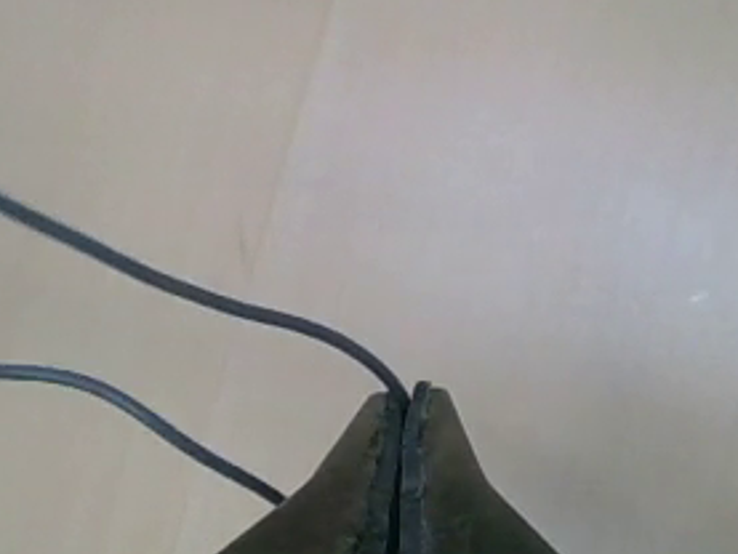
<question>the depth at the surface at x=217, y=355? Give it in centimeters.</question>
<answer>29 centimetres</answer>
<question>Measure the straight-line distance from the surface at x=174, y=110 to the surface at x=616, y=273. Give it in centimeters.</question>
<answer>15 centimetres</answer>
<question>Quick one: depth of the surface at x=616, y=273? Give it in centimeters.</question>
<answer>23 centimetres</answer>
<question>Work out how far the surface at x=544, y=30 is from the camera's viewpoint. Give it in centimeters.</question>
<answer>25 centimetres</answer>
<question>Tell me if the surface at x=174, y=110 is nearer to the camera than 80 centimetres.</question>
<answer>yep</answer>
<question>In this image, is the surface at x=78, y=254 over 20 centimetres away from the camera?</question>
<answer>yep</answer>
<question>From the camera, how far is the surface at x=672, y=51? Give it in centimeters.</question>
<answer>23 centimetres</answer>
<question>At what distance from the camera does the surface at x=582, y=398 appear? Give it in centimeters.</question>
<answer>23 centimetres</answer>
